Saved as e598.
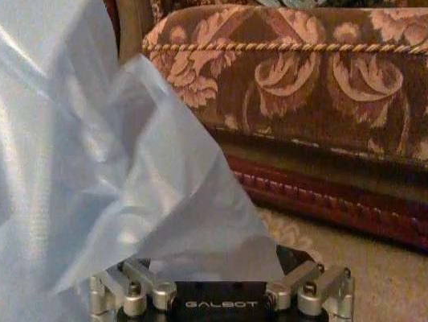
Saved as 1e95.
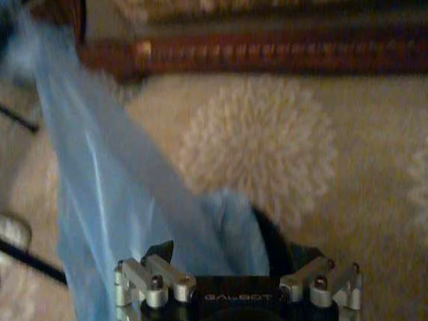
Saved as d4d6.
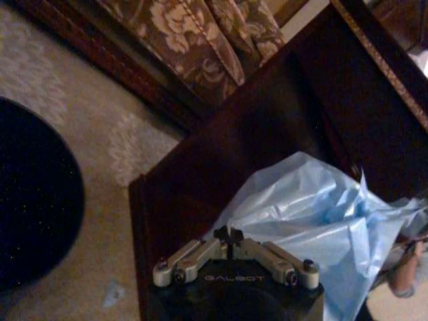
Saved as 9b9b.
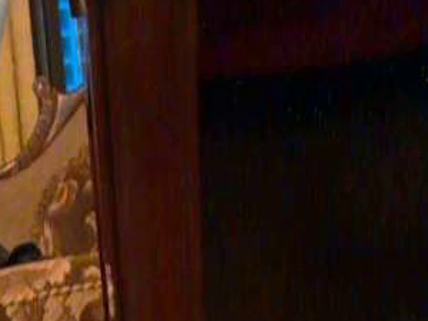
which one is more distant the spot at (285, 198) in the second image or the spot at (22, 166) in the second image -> the spot at (22, 166) in the second image
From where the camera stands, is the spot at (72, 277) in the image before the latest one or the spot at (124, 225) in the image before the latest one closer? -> the spot at (72, 277) in the image before the latest one
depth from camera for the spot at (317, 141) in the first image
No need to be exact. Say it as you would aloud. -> fifty-nine centimetres
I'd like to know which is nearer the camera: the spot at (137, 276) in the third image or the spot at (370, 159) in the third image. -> the spot at (370, 159) in the third image
